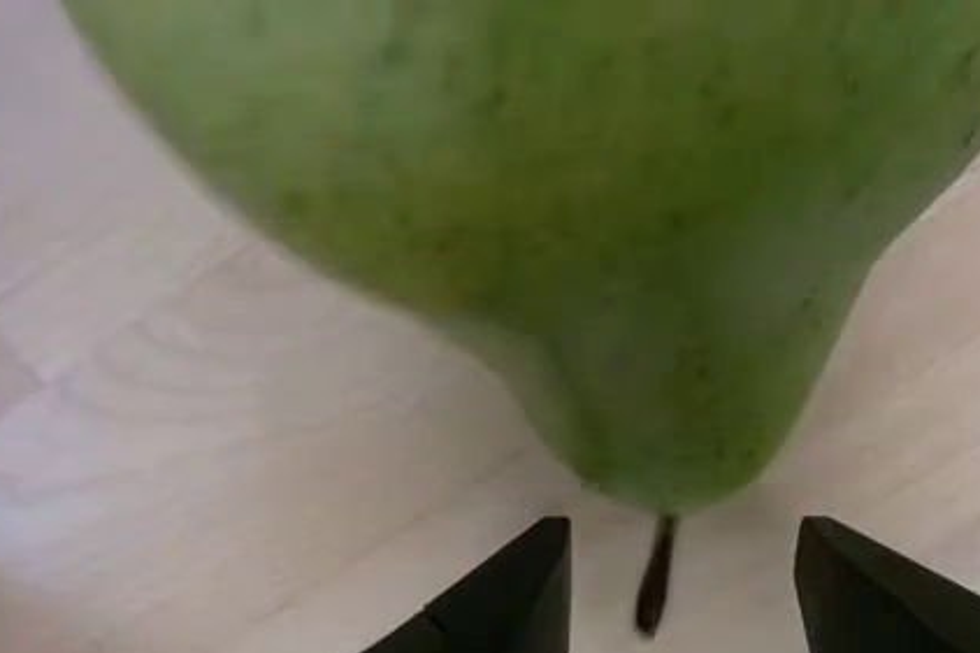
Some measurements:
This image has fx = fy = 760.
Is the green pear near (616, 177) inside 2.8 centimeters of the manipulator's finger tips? No.
